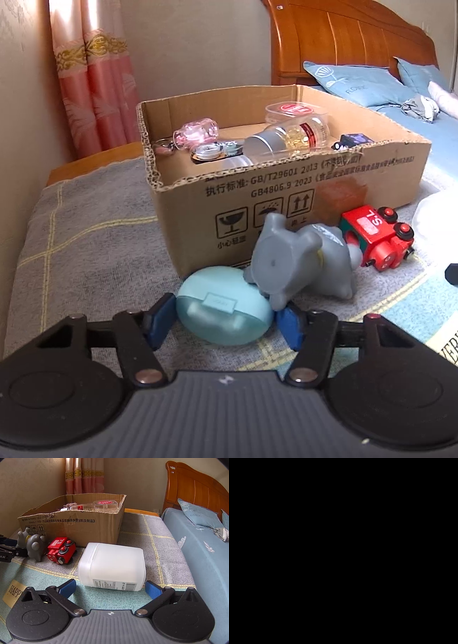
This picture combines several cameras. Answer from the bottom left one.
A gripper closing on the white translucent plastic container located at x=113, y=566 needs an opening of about 8.3 centimetres.
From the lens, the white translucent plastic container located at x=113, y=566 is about 12.6 centimetres away.
